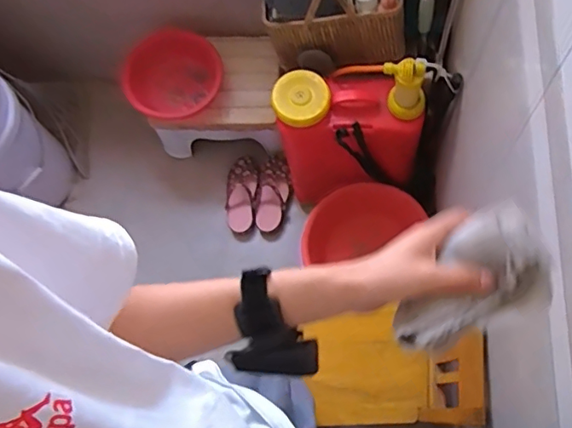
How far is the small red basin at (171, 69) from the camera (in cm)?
133.0
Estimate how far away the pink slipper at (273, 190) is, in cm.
152.4
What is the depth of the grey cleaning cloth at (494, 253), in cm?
40.9
